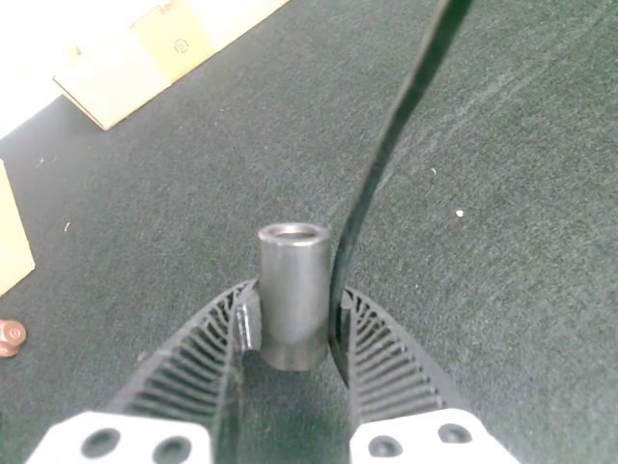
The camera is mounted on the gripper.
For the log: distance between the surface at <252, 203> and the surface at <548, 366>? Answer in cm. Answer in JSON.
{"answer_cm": 15.1}
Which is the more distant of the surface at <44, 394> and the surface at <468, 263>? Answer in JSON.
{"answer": "surface at <44, 394>"}
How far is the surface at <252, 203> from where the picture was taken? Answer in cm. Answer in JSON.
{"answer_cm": 23.3}
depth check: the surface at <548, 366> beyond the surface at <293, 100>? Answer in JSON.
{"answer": false}
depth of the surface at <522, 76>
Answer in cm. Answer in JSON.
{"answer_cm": 19.6}
